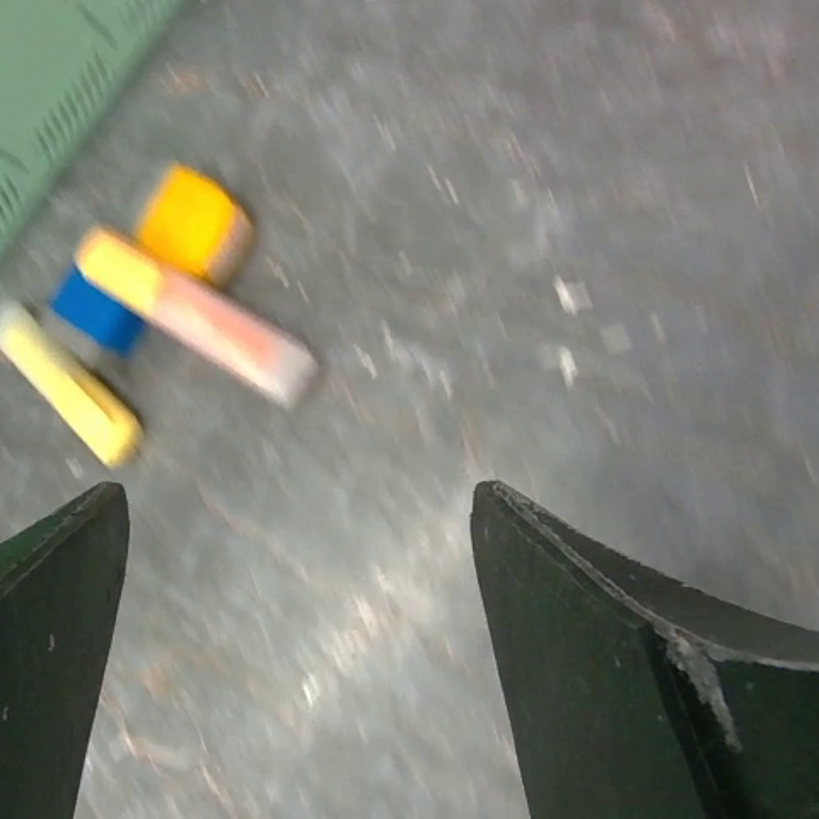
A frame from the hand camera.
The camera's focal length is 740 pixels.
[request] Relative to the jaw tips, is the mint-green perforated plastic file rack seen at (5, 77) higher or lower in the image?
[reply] higher
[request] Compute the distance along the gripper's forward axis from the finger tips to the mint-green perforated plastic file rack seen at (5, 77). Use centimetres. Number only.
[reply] 26.9
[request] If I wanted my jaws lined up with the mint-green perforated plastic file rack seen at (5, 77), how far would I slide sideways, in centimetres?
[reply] 14.5 left
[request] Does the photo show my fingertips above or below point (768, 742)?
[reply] above
